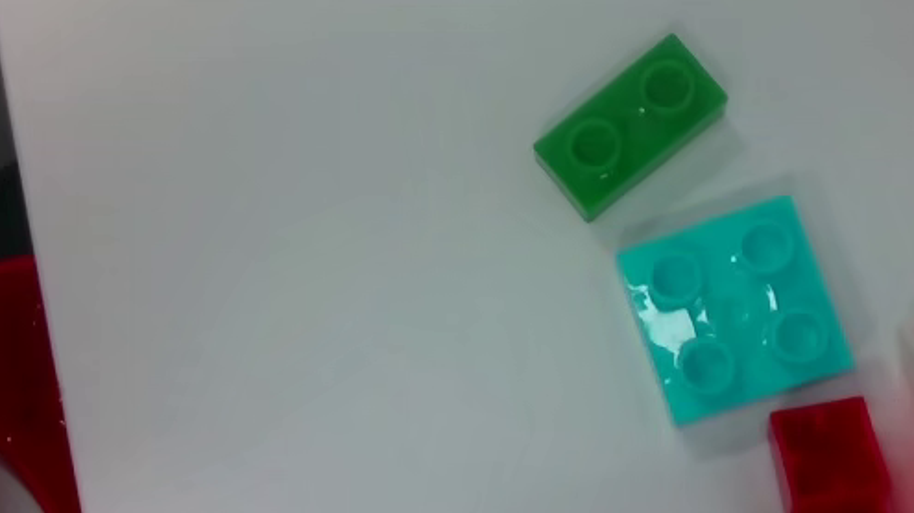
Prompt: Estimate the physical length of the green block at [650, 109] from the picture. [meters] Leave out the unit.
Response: 0.032

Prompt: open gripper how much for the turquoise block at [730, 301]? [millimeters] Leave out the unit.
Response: 31

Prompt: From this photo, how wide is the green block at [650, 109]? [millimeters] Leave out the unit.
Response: 16

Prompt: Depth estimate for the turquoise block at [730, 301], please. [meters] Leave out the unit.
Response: 0.187

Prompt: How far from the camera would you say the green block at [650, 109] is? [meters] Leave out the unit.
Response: 0.192

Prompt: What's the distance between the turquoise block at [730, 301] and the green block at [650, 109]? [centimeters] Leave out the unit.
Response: 3.6

